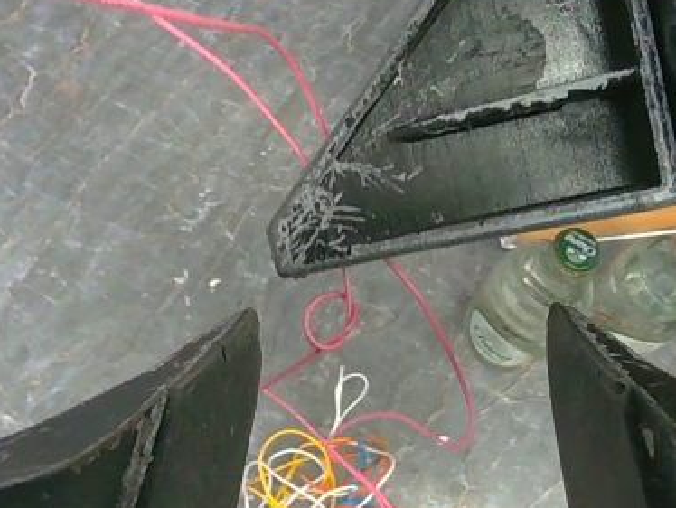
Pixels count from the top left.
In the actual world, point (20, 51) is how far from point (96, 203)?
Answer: around 0.161 m
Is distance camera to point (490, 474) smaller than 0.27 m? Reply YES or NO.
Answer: NO
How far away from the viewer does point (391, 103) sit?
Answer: around 0.139 m
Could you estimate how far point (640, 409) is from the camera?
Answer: around 0.090 m
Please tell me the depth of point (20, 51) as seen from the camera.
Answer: around 0.613 m
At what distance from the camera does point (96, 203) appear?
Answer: around 0.561 m
